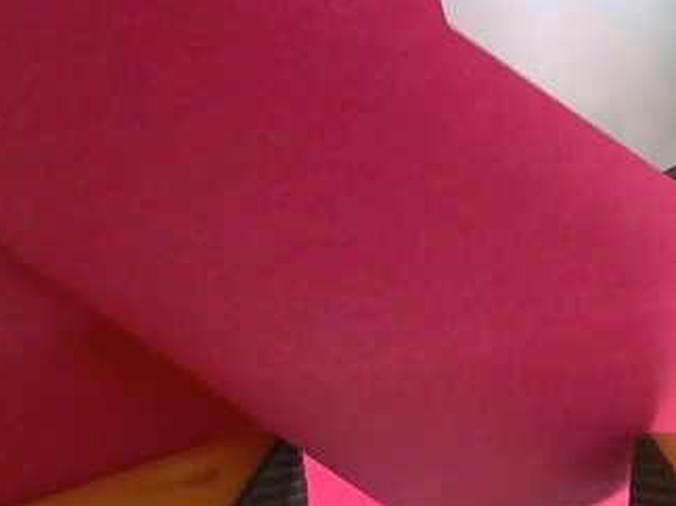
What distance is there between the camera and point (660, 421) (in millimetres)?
94

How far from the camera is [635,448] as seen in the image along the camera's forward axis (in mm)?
93

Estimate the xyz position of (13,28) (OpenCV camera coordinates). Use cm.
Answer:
(-2.4, -1.7, 6.5)

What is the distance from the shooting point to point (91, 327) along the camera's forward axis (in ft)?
0.265

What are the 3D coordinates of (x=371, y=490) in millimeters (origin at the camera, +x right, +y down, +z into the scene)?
(4, 25, 92)

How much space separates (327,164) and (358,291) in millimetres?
12

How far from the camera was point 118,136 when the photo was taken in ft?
0.227

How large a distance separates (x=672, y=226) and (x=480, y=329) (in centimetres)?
2.2

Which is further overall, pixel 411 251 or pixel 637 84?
pixel 637 84

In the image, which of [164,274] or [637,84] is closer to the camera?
[164,274]

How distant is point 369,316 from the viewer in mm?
80

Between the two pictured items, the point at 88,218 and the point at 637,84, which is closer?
the point at 88,218

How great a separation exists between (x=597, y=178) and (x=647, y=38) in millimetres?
58

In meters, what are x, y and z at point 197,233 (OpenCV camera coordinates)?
(-0.012, -0.002, 0.074)

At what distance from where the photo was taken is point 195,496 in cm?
7.9

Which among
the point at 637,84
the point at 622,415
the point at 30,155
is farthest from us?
the point at 637,84

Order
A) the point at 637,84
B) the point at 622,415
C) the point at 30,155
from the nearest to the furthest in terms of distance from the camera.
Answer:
the point at 30,155, the point at 622,415, the point at 637,84

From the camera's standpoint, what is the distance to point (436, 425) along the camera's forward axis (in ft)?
0.288

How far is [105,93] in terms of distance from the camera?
0.068 meters

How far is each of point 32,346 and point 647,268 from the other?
0.194ft

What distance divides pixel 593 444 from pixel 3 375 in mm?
61

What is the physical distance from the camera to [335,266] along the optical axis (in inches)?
3.08

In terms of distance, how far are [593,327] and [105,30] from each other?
0.179 ft
